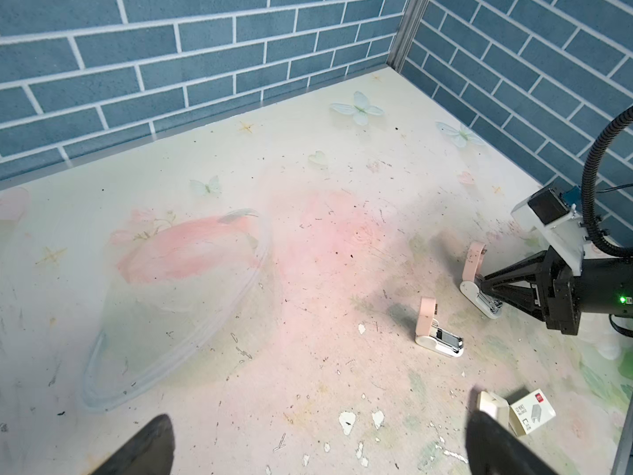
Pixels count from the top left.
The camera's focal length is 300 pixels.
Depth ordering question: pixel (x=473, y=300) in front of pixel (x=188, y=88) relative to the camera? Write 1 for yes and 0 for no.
1
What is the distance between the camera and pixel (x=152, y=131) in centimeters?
The camera sees pixel (x=152, y=131) at a depth of 49.9 cm.
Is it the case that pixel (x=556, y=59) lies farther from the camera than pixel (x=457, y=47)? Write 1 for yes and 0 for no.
0
